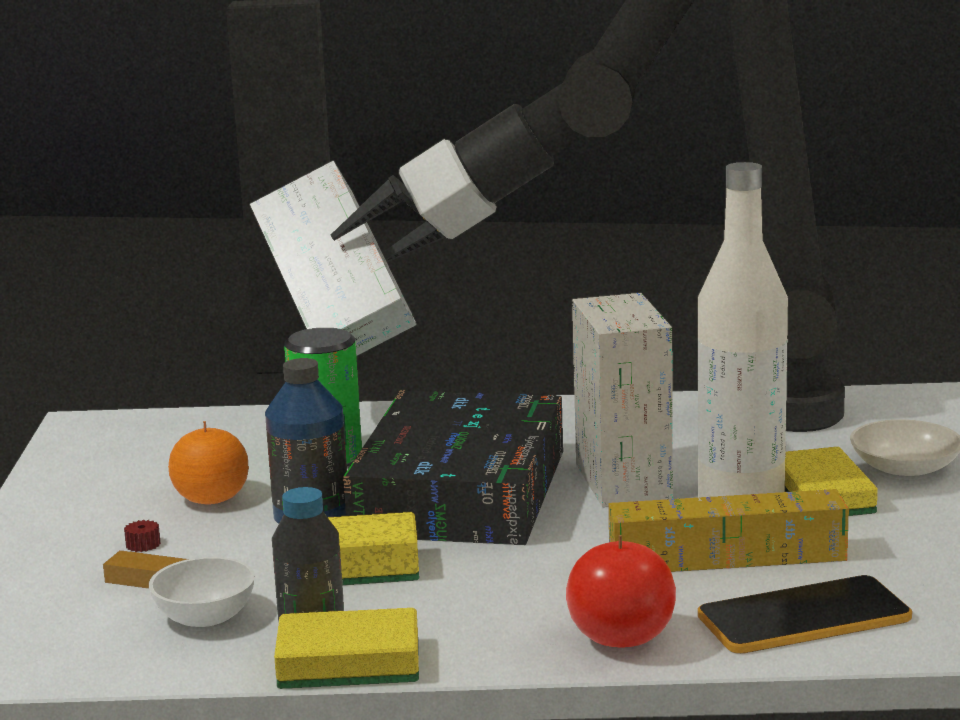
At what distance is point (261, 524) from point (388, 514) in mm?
141

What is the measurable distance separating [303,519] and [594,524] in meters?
0.31

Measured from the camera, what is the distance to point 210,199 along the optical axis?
5130 mm

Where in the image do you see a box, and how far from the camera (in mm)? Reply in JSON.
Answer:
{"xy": [460, 464], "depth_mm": 1624}

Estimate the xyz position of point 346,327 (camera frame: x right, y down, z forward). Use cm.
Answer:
(-12.7, -3.1, 179.7)

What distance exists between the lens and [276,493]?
165.2cm

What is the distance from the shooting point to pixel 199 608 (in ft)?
4.76

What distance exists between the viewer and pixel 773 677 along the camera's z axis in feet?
4.51

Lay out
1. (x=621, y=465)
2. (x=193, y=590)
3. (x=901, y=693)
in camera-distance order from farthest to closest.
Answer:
(x=621, y=465) > (x=193, y=590) > (x=901, y=693)

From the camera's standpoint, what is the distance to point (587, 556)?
4.642 feet

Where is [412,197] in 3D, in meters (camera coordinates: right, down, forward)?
(-0.065, -0.155, 1.809)

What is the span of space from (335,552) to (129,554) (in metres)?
0.23

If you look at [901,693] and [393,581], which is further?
[393,581]

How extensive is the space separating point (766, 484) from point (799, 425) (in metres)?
0.19

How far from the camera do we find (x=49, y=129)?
5.15 meters

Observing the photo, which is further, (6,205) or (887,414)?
(6,205)

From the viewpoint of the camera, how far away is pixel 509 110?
1.80 m

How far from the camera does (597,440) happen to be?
65.35 inches
